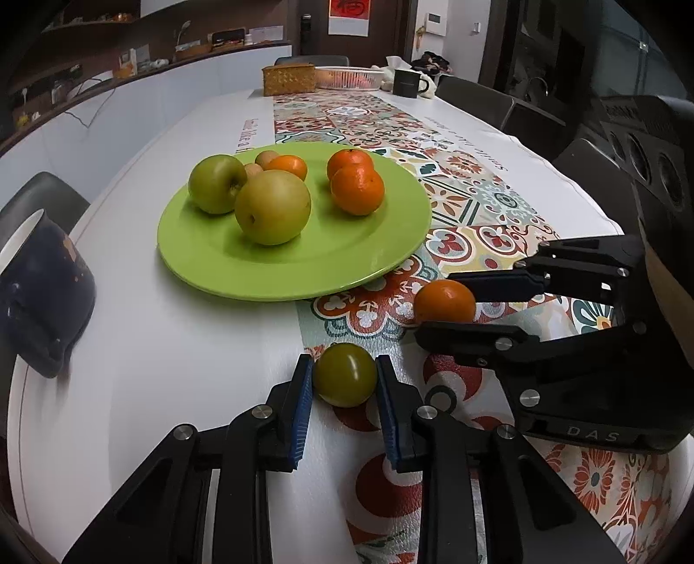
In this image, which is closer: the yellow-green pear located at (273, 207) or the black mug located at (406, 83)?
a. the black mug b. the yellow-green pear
b
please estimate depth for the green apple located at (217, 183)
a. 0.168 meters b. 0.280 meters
a
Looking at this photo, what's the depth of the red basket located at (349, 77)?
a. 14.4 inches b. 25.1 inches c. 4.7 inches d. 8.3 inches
b
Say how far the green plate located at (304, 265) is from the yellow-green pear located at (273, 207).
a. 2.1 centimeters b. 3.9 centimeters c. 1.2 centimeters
b
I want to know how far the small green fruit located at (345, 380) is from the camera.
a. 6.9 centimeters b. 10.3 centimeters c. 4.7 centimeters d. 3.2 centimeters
b
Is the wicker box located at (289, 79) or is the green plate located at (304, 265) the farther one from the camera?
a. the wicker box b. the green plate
a
